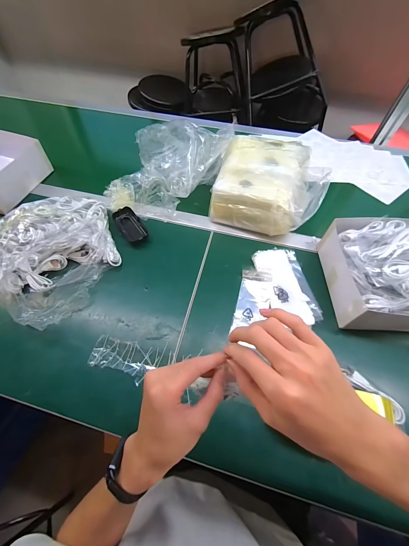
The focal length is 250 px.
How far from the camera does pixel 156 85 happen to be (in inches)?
54.98

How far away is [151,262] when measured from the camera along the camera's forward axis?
1.877 ft

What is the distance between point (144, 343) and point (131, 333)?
36mm

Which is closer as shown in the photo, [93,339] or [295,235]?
[93,339]

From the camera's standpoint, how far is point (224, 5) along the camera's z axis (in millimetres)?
1889

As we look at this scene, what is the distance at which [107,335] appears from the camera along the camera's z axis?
1.578 ft

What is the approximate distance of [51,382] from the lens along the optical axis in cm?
44.1

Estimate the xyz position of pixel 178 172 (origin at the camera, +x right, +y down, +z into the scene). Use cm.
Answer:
(-6.3, -24.5, 59.6)

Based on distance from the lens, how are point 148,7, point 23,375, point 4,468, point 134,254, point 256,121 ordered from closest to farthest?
point 23,375
point 134,254
point 4,468
point 256,121
point 148,7

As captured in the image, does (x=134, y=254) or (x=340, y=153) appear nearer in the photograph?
(x=134, y=254)

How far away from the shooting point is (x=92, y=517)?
299mm

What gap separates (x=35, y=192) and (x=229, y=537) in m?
0.825

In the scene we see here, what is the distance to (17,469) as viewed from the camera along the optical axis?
106.4cm

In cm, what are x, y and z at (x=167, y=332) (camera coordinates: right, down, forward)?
(-7.3, 11.3, 49.1)

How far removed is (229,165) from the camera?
1.875 feet

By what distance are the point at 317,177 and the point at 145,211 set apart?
398mm

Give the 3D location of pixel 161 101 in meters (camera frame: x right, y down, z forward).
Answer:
(-0.256, -1.021, 1.450)

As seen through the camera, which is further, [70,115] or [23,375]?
[70,115]

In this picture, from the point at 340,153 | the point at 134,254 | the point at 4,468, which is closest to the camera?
the point at 134,254

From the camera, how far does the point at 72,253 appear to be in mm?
552

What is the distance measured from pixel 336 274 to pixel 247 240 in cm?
20.0

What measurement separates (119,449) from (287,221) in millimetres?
490

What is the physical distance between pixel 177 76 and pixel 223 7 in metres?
0.592
